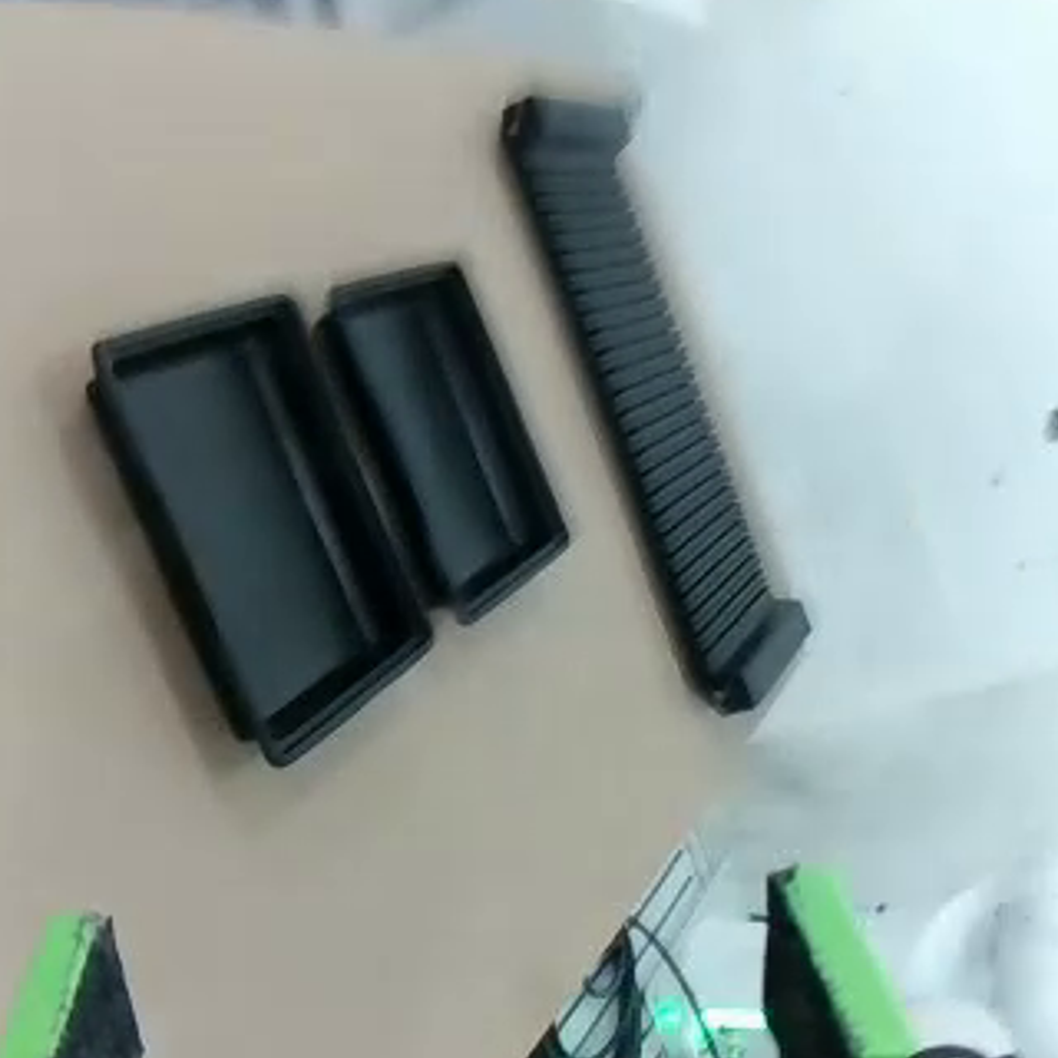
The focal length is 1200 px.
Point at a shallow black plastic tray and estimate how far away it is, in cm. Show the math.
Position in the image: (279, 567)
Edge pixels: (180, 321), (344, 718)
Size in pixels = √((344 − 180)² + (718 − 321)²) = 430 px
True size ≈ 19.1 cm
Depth = focal length × true size / size in pixels = 1200 × 19.1 / 430 = 53.3 cm
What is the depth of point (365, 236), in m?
0.680
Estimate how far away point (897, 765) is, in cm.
205.5
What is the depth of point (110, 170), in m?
0.524
